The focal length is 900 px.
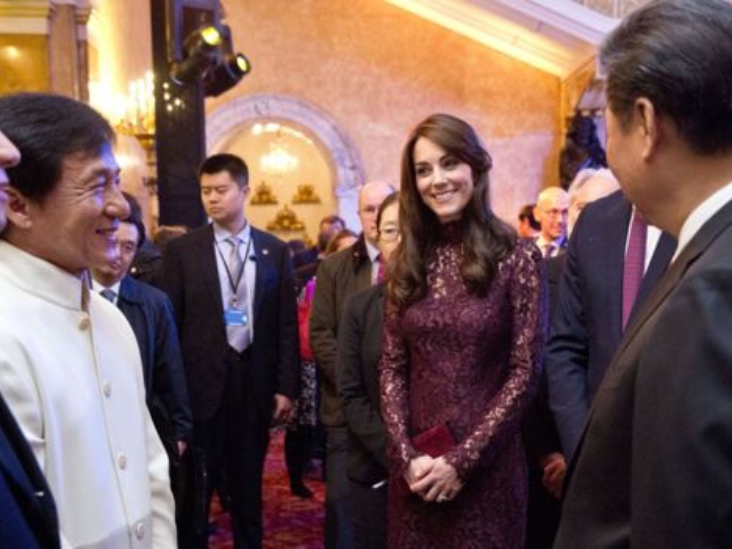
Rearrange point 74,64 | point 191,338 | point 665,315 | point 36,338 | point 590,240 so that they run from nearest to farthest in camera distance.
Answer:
point 665,315, point 36,338, point 590,240, point 191,338, point 74,64

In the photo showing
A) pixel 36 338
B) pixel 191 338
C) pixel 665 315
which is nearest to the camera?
pixel 665 315

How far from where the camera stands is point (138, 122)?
7.29 m

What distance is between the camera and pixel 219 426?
407 cm

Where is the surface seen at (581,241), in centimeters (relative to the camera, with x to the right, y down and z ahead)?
(62, -9, 256)

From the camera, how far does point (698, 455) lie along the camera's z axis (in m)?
1.04

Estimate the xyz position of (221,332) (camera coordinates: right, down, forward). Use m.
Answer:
(-0.65, 0.26, 4.05)

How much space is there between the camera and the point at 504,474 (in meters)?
2.50

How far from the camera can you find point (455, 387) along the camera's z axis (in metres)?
2.50

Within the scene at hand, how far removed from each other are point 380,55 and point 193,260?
1011cm

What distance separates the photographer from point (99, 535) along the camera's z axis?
1.56 metres

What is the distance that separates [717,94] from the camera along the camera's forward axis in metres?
1.12

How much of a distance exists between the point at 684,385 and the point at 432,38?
1311 cm

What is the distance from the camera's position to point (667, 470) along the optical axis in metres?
1.07

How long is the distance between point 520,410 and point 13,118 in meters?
1.51

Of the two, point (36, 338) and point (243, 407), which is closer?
point (36, 338)

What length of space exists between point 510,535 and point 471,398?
401mm

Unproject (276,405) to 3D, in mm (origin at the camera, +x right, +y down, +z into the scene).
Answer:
(-416, 609, 4183)

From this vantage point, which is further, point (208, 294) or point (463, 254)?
point (208, 294)

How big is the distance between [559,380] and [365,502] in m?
0.80

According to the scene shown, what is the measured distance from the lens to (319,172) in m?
17.5

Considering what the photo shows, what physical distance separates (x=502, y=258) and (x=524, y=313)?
17cm
